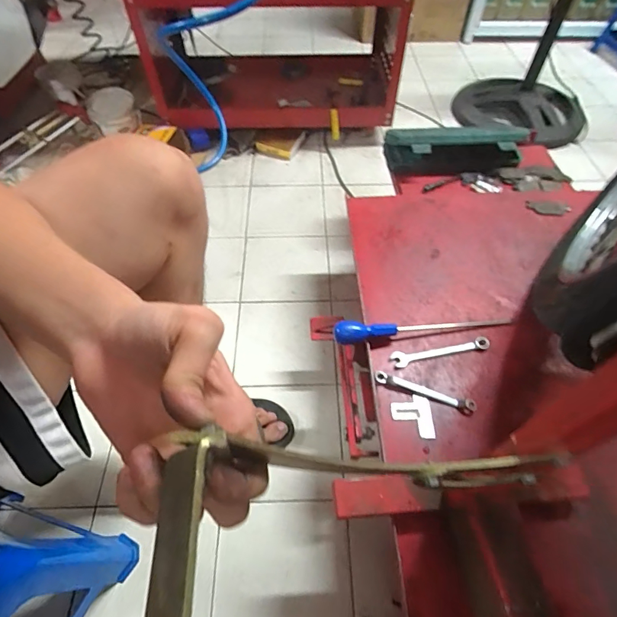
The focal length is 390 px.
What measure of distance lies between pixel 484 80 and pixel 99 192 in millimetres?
1316

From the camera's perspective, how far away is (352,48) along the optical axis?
1481 millimetres

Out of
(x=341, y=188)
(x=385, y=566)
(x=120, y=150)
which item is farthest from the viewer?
(x=341, y=188)

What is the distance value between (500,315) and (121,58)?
5.070 ft

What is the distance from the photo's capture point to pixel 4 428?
1.078 feet

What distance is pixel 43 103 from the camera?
1177mm

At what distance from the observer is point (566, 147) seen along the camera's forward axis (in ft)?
3.60

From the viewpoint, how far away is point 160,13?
0.98 meters

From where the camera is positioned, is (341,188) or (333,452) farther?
(341,188)

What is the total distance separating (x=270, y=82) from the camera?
3.836ft

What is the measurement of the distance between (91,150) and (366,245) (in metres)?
0.46

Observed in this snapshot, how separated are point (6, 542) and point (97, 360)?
0.35 metres

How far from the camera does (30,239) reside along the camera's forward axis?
266mm

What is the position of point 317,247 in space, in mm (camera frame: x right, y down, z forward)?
(22, -148, 957)

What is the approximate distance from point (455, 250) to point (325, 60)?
2.919ft

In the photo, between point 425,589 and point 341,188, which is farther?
point 341,188

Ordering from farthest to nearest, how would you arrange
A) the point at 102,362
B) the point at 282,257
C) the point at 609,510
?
the point at 282,257, the point at 609,510, the point at 102,362

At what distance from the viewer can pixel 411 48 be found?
1.47 metres

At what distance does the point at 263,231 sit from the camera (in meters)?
0.97

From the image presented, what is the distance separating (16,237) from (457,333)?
0.54 metres

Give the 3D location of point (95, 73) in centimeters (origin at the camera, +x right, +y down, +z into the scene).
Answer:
(-70.8, -78.0, 130.0)

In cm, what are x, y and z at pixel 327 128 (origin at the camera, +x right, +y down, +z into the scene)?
(5.3, -51.3, 112.0)

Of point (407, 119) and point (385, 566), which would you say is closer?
point (385, 566)
